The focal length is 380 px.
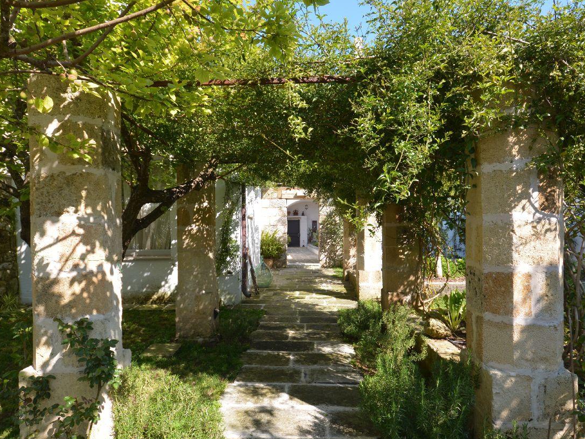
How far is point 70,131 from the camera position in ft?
8.15

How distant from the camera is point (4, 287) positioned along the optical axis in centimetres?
731

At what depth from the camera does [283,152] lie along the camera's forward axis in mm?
4145

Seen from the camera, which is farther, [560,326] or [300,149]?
[300,149]

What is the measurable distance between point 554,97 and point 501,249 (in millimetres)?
990

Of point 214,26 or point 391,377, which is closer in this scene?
point 214,26

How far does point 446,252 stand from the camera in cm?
529

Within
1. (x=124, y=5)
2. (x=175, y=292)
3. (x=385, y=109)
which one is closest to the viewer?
(x=385, y=109)

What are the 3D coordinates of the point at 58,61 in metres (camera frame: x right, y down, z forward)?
(-1.17, -0.79, 1.92)

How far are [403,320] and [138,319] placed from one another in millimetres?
4584

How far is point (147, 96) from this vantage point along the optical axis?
251 centimetres

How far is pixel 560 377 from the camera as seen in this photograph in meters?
2.40

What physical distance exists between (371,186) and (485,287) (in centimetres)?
147

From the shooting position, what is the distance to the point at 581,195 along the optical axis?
325cm

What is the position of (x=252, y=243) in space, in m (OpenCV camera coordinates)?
(-1.10, 0.66, 10.40)

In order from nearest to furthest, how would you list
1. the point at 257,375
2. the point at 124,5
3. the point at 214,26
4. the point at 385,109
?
the point at 214,26 < the point at 385,109 < the point at 124,5 < the point at 257,375

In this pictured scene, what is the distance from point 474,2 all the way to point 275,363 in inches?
155

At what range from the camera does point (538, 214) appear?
97.1 inches

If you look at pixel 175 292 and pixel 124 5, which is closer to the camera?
pixel 124 5

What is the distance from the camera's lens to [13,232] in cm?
760

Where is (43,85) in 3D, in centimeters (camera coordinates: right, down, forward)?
(-161, -86, 247)

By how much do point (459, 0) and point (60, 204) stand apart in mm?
2880

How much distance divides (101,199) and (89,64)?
1008 mm
